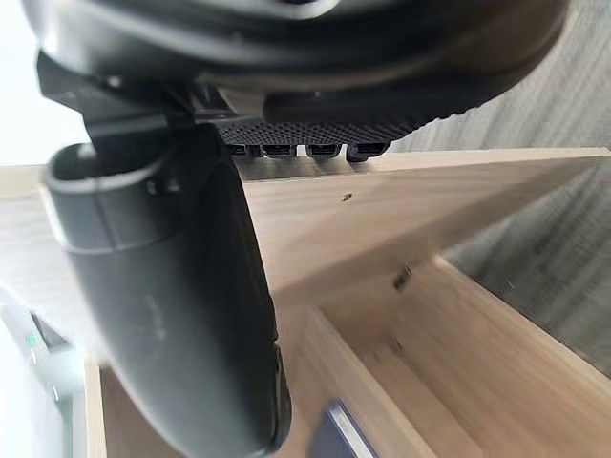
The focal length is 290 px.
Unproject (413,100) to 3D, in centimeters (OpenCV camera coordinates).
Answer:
(2.2, -2.8, 6.2)

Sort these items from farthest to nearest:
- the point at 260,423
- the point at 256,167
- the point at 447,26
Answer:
the point at 256,167, the point at 260,423, the point at 447,26

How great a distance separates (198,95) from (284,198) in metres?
0.099

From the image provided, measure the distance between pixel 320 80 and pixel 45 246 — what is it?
0.116m

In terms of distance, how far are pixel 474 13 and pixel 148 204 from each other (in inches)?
2.42

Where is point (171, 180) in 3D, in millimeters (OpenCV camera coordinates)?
(-22, -8, 47)

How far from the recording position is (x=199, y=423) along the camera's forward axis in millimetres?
63

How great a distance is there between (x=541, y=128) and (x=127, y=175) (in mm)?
787

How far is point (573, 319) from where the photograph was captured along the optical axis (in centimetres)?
59.5

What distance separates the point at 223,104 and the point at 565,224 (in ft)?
2.494

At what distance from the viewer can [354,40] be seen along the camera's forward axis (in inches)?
1.85

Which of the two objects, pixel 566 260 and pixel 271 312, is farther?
pixel 566 260

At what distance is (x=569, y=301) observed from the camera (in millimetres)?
599

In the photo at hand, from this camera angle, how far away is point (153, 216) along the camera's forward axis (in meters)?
0.046

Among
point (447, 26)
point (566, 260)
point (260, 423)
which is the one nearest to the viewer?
point (447, 26)

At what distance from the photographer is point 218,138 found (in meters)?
0.058

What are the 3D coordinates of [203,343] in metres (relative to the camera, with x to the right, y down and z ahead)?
(-0.021, 0.022, 0.057)

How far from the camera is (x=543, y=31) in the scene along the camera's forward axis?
0.198 ft

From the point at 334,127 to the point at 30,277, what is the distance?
16.1 centimetres

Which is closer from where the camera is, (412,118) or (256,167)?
(412,118)

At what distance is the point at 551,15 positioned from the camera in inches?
2.31

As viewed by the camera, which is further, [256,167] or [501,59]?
[256,167]

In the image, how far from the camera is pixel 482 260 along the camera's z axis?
2.388ft
